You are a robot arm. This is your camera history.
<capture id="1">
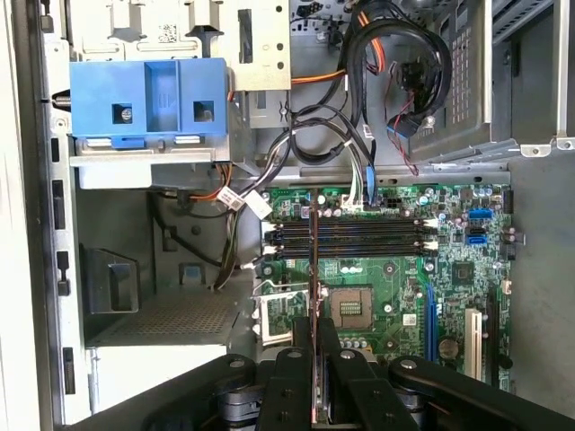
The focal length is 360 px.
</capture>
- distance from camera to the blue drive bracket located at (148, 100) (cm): 19
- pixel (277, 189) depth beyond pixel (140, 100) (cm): 16
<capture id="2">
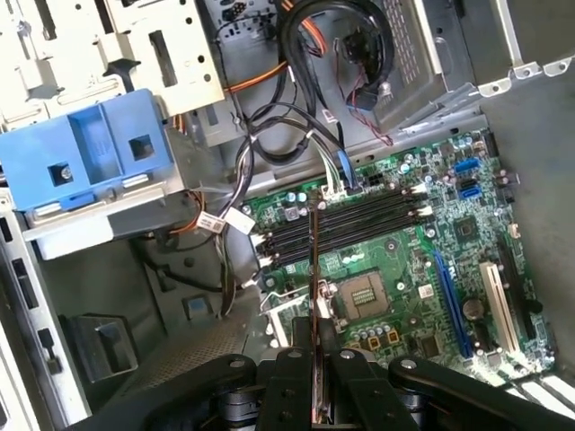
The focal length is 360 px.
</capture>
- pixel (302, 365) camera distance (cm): 11
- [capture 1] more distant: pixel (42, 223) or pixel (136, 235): pixel (136, 235)
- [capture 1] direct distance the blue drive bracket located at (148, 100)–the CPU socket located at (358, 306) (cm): 26
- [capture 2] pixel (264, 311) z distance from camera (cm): 31
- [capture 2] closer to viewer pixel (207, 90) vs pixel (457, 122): pixel (207, 90)
